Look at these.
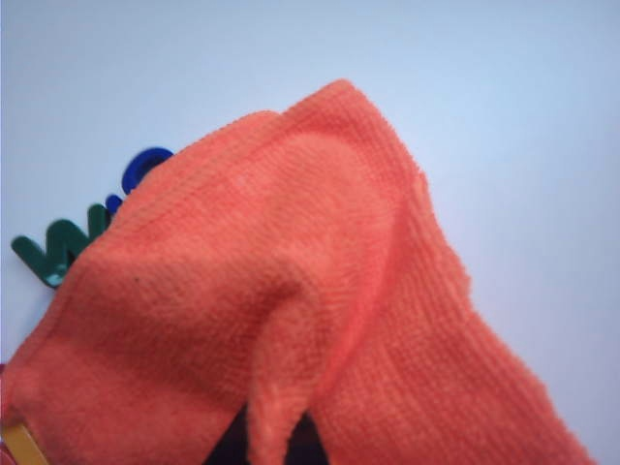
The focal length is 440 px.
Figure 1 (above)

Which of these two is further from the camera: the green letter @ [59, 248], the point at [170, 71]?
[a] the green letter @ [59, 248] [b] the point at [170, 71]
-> b
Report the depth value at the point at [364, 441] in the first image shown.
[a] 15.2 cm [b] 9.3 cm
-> b
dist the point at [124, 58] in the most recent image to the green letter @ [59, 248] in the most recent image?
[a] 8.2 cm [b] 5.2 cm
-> a
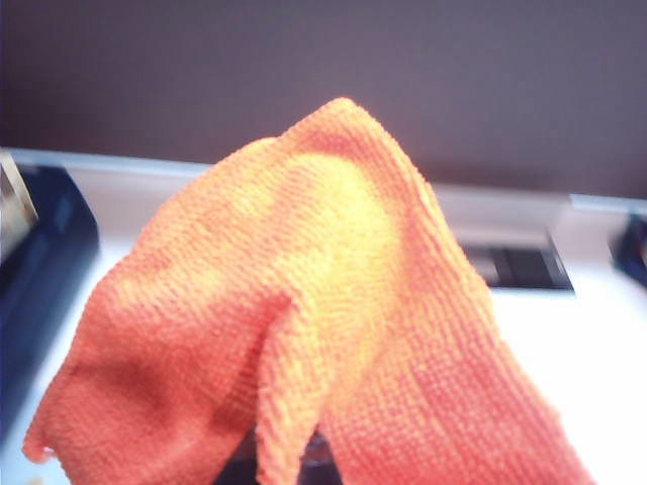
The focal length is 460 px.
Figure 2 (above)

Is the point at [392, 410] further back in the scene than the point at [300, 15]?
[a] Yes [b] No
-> b
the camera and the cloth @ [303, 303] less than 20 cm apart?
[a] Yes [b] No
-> a
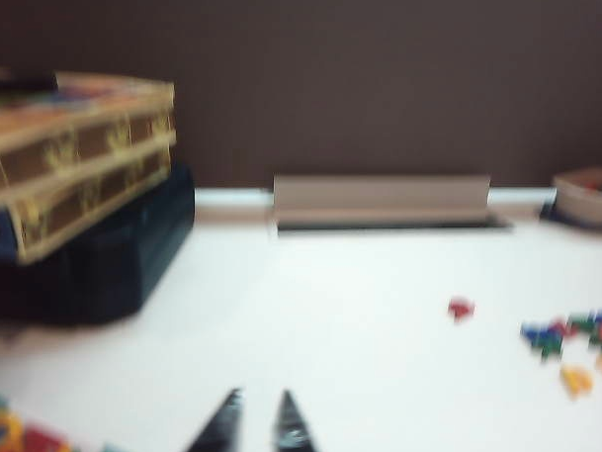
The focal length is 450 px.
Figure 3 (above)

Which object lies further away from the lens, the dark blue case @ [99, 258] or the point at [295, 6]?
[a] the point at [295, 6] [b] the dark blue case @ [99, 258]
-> a
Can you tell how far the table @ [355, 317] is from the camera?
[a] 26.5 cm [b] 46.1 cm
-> b
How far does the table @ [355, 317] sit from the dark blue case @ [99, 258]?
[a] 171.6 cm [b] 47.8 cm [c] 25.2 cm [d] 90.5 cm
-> c
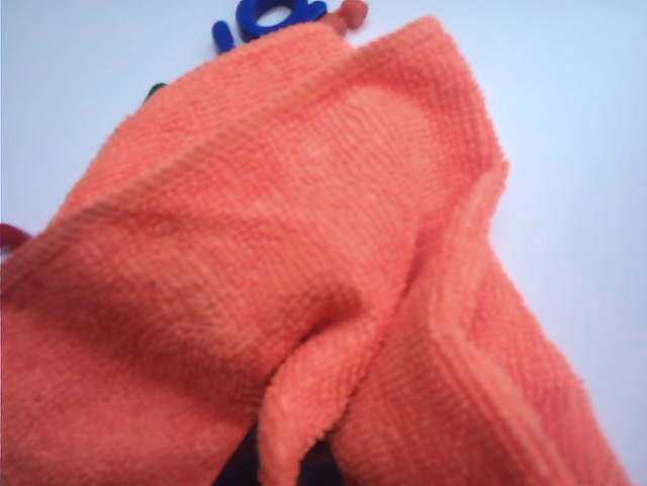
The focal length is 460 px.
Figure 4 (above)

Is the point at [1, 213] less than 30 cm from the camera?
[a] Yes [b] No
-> a
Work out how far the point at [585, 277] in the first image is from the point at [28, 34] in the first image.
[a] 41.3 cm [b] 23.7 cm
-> b
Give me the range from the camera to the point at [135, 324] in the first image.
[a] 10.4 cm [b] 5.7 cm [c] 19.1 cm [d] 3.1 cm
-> a
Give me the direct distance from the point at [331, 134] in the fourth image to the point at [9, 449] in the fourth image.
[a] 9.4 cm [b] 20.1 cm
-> a
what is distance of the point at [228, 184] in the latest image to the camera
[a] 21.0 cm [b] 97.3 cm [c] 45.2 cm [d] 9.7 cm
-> d
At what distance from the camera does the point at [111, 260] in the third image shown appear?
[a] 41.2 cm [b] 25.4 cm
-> a
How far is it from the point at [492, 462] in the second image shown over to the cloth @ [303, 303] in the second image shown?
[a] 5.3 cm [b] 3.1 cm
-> a
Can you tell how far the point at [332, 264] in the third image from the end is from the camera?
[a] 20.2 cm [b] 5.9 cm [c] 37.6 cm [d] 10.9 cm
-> d
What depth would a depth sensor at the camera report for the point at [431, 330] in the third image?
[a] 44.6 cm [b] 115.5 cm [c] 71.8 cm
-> a
